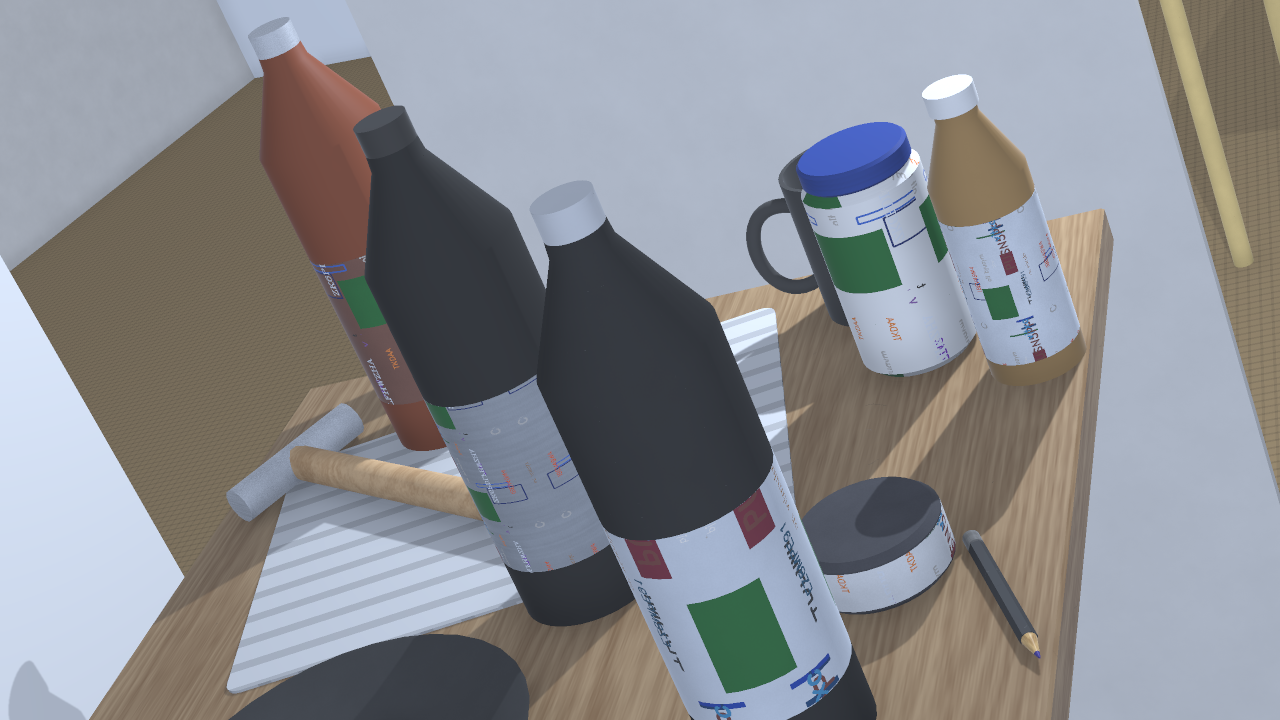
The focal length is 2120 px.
1. camera to the jar @ x=885, y=249 distance pls
It's about 128 cm away.
2. which one closer to camera, the point at x=933, y=280 or the pencil @ x=1001, y=591?
Pretty sure it's the pencil @ x=1001, y=591.
3. I'd like the distance from the camera to the bottle @ x=483, y=367.
Approximately 114 cm.
4. Estimate how far the bottle @ x=483, y=367 lies from the jar @ x=885, y=249 in the physical scene.
It comes to 28 cm.
5. If I'm looking through this camera, how far away is the point at x=406, y=679?
The depth is 122 cm.
6. Find the distance between the can @ x=880, y=542 and the camera.
Depth: 112 cm.
